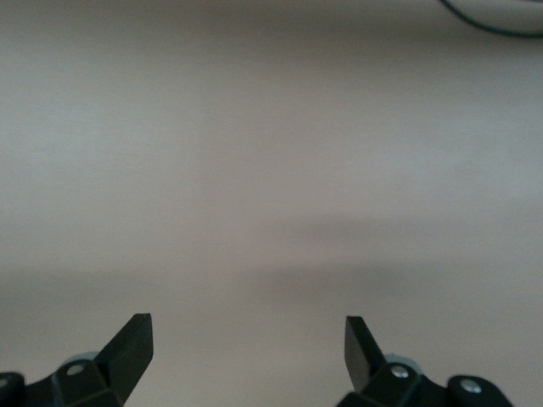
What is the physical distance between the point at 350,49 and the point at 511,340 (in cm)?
48.2

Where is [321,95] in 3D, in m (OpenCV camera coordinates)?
(0.062, -0.141, 0.422)

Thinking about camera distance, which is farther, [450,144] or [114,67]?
[450,144]

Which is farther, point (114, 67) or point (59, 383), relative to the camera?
point (114, 67)

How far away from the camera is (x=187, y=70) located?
15.74 inches

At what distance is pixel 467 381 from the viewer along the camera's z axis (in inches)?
3.84

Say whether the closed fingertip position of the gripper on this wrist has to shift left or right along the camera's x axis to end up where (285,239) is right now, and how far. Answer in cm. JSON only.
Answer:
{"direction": "right", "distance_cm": 2.6}

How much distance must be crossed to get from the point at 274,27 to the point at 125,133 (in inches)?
8.92

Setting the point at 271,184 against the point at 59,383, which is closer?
the point at 59,383

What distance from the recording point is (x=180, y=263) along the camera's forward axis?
41.9 centimetres

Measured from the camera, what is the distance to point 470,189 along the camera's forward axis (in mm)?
458

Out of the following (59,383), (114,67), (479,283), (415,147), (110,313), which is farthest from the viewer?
(479,283)

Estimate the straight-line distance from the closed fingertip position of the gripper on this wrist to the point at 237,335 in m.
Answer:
0.298

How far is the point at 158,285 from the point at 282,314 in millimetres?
166

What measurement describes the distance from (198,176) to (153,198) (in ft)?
0.203

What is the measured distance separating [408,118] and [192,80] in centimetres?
28.6

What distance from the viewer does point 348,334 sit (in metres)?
0.141

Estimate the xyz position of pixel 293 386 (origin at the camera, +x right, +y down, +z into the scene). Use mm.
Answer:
(27, 252, 452)

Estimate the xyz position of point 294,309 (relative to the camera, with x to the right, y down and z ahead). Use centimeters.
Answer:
(2.9, 14.1, 44.3)

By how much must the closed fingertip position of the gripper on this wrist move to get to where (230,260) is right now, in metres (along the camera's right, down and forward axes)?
(-0.045, 0.013, 0.263)

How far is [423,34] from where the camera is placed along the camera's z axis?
1.414 ft

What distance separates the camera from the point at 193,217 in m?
0.416

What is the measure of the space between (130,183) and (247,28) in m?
0.240

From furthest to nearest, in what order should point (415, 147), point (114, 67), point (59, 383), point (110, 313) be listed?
1. point (415, 147)
2. point (110, 313)
3. point (114, 67)
4. point (59, 383)

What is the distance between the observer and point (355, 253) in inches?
17.56

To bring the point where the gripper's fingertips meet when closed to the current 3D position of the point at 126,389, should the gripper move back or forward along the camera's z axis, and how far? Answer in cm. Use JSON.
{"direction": "back", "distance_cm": 4.1}

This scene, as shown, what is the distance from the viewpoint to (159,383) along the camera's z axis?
1.410 feet
